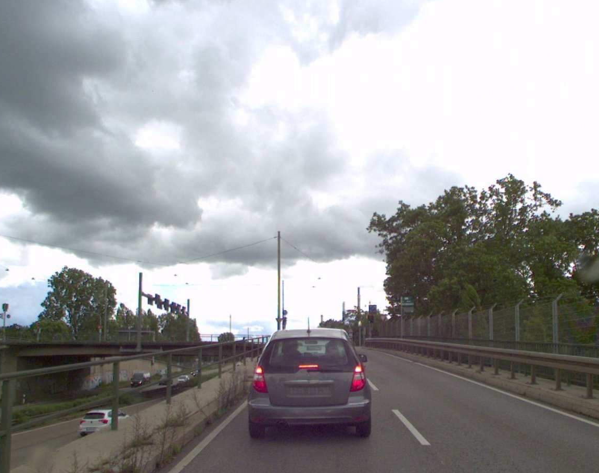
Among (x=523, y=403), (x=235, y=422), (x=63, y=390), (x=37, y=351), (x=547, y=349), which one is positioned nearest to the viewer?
(x=235, y=422)

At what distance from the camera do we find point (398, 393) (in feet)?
37.7

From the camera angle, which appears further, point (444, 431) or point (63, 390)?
point (63, 390)

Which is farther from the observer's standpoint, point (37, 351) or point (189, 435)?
point (37, 351)

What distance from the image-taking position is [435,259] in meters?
37.7

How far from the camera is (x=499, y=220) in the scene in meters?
39.8

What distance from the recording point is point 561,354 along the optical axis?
11995 millimetres

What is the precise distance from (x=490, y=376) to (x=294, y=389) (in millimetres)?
9197

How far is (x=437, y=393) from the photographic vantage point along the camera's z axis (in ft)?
37.5

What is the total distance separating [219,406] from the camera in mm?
9031

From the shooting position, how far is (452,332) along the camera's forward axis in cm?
2279

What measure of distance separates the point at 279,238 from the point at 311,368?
47.0 m

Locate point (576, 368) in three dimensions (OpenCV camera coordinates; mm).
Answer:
(5671, 2611, 9721)

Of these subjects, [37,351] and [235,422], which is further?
[37,351]

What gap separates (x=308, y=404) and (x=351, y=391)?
599mm

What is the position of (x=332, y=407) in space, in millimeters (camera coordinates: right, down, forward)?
(456, 2255, 6488)

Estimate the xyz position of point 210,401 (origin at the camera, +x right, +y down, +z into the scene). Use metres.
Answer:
(-1.72, 3.19, 9.59)

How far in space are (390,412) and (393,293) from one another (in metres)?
33.6

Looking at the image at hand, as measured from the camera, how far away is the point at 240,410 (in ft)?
30.4

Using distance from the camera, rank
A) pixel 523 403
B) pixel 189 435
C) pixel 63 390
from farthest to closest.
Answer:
pixel 63 390 → pixel 523 403 → pixel 189 435

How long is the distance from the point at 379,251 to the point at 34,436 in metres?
30.0

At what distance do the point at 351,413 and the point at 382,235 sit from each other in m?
39.5

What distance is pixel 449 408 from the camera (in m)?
9.09
